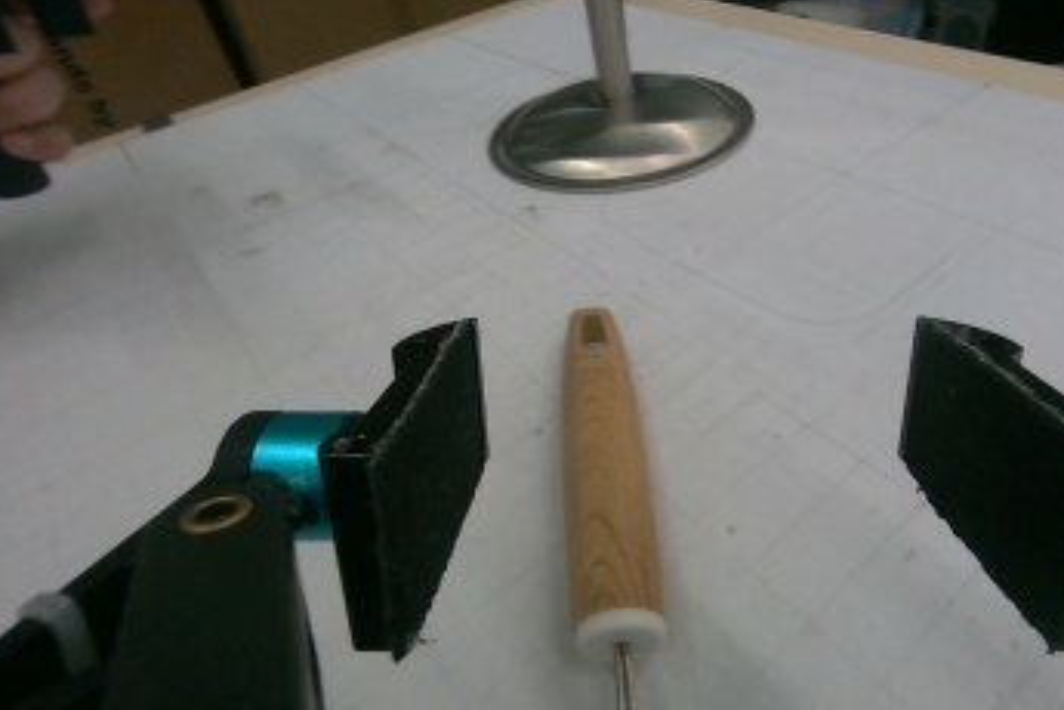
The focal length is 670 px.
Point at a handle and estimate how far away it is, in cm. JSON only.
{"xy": [615, 569], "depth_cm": 15.1}
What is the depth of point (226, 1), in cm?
149.9
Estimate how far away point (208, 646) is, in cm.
4.8
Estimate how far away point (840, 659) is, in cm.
15.0
